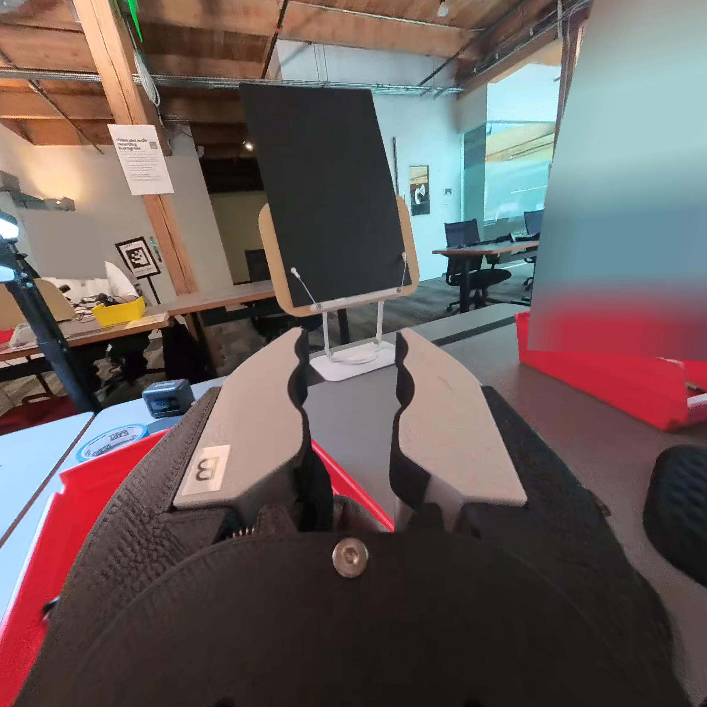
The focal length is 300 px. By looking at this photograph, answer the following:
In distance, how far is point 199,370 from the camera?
211.5 cm

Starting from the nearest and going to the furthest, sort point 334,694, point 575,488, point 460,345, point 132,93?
point 334,694
point 575,488
point 460,345
point 132,93

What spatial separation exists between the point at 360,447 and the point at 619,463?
0.312 m

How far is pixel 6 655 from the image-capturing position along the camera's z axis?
0.160 meters

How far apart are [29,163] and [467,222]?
643.8cm

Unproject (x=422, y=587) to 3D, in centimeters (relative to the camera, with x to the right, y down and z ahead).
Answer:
(1.1, 3.6, 4.6)

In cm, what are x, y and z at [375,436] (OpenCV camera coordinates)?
(3.3, 12.6, 44.8)

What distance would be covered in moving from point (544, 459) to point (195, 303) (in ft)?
6.327

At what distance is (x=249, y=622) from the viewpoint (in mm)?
43

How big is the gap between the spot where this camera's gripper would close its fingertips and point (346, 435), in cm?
33.5

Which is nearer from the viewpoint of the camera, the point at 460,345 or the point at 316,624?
the point at 316,624

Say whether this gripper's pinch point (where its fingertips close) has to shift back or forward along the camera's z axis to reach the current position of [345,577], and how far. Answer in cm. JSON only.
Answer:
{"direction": "back", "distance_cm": 10.8}

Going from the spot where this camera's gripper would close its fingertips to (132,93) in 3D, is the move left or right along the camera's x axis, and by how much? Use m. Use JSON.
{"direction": "left", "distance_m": 1.524}

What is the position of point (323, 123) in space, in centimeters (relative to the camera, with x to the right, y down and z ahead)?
(-6.3, -48.5, 62.5)

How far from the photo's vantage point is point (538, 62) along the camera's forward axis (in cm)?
470.2

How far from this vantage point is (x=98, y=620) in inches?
1.80

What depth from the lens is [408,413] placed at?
0.289ft

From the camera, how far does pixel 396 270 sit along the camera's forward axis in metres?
0.681

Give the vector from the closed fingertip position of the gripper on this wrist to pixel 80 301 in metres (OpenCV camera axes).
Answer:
(-1.757, -0.333, 1.755)

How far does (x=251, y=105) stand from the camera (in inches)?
22.78

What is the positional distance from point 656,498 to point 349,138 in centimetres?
76.5

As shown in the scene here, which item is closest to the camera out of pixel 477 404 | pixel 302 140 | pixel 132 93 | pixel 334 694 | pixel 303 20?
pixel 334 694

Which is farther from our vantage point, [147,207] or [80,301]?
[147,207]

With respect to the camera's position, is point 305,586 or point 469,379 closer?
point 305,586

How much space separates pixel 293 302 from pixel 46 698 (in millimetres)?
595

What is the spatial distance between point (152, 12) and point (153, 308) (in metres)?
3.141

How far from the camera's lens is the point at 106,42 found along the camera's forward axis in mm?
1923
